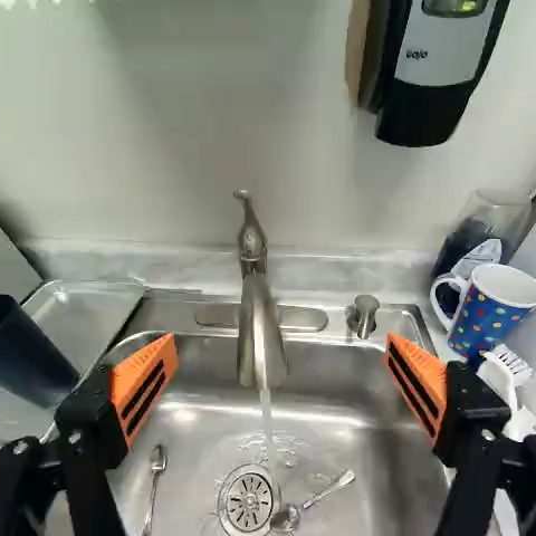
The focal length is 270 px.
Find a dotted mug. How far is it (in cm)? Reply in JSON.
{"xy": [491, 307], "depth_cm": 36.2}
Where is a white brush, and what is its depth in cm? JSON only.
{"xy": [509, 365], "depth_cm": 38.7}
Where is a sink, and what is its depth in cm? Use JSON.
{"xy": [352, 429], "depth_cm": 55.2}
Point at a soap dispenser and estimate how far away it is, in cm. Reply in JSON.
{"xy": [436, 67], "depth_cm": 25.8}
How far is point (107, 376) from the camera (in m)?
0.13
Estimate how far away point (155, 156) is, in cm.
44.4
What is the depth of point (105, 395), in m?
0.12
